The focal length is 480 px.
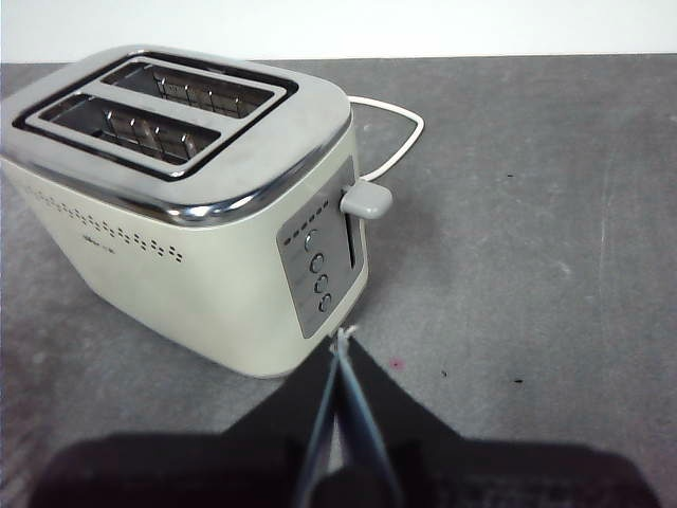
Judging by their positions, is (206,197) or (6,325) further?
(6,325)

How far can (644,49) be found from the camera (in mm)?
667

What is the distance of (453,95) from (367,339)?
39.9 centimetres

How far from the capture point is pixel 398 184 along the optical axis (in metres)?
0.526

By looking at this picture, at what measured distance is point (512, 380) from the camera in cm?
35.2

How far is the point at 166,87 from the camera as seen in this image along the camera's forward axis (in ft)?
1.199

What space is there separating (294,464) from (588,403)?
1.086ft

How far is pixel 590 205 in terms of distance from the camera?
0.470 metres

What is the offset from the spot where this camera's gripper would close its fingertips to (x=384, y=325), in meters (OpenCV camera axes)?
(0.032, 0.035, 0.263)

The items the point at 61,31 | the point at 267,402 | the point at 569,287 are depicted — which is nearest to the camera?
the point at 267,402

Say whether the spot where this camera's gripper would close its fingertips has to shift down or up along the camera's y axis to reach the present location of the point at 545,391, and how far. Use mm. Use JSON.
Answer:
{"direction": "down", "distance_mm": 74}

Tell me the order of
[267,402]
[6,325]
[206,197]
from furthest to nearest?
[6,325] > [206,197] > [267,402]

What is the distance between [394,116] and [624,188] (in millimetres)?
281

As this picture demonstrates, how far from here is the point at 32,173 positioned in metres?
0.292

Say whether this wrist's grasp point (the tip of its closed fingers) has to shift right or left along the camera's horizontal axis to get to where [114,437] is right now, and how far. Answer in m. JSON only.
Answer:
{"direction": "left", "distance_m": 0.028}

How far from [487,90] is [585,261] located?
316 mm

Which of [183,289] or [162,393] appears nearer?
[183,289]

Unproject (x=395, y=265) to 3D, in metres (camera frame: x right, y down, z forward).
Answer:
(0.045, 0.012, 0.442)

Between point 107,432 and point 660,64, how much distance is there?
0.772 m

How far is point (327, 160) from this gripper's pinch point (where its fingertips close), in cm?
16.8

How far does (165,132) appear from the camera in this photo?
1.021ft

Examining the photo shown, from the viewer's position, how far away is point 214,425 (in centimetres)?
35.0

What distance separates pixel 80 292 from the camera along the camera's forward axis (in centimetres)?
45.6

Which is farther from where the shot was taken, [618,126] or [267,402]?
[618,126]

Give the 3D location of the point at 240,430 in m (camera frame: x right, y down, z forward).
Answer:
(-0.018, 0.030, 0.081)

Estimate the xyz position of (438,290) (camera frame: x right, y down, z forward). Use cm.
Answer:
(8.0, 3.3, 41.7)

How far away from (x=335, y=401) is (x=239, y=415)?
0.265m
